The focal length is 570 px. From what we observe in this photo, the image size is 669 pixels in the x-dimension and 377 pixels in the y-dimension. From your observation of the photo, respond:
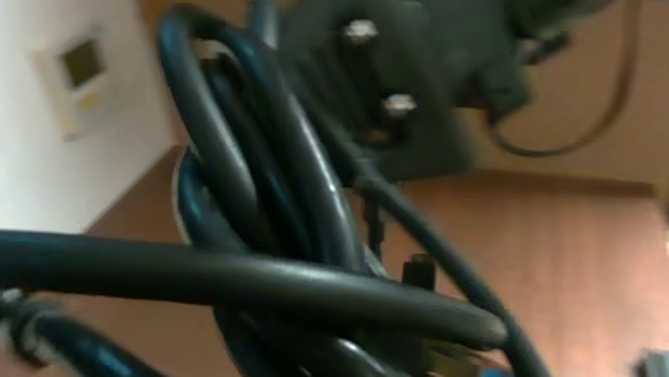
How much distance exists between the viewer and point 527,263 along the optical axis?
0.704m

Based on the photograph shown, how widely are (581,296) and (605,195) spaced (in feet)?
0.760

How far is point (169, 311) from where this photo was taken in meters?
0.679

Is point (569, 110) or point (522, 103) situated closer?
point (522, 103)

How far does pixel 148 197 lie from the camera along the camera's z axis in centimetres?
90.6

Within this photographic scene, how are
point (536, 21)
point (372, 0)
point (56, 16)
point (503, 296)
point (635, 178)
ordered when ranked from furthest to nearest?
point (635, 178) → point (56, 16) → point (503, 296) → point (536, 21) → point (372, 0)

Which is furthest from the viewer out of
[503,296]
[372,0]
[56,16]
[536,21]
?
[56,16]

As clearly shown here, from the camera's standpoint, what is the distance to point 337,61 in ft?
0.510

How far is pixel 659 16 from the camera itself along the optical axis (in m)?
0.714

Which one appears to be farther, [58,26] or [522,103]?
[58,26]

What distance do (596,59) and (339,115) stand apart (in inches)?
28.16

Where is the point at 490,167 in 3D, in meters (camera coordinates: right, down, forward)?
(0.248, -0.032, 0.899)

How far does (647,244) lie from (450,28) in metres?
0.678

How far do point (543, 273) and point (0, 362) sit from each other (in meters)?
0.648

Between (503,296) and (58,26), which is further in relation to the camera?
(58,26)

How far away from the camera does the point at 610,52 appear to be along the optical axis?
29.74 inches

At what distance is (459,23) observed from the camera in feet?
0.534

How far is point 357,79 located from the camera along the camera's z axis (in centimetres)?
15.6

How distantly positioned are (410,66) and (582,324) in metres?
0.559

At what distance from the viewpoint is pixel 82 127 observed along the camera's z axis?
0.821 metres

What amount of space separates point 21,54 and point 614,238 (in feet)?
2.598

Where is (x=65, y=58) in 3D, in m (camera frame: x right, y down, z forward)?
(-0.367, -0.176, 0.783)

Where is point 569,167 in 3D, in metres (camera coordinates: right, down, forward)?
(0.355, -0.031, 0.856)
